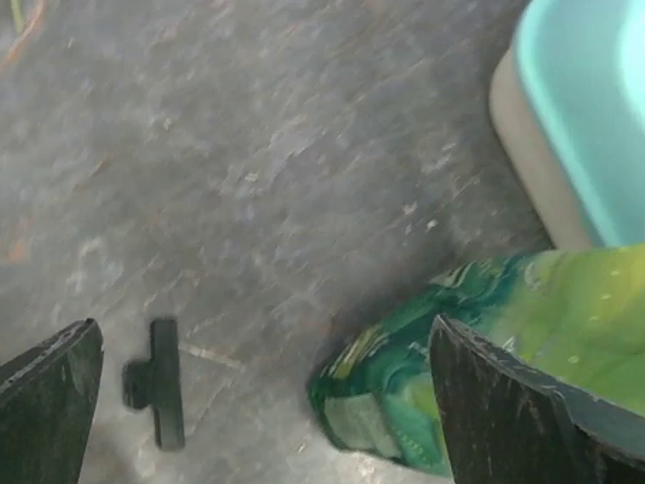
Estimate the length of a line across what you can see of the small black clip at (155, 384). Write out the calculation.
Actual span ≈ 4.4 cm
Endpoints: (122, 387), (179, 383)
Span in pixels = sqrt((179 - 122)^2 + (387 - 383)^2) = 57 px
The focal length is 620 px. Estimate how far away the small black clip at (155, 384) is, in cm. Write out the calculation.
Distance from the camera = focal length * actual span / span in pixels = 620 * 4.4 / 57 = 47.9 cm
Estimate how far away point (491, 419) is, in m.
0.107
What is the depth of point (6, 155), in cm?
48.9
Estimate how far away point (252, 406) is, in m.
0.498
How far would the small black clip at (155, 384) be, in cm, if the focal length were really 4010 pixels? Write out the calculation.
Distance from the camera = focal length * actual span / span in pixels = 4010 * 4.4 / 57 = 309.5 cm
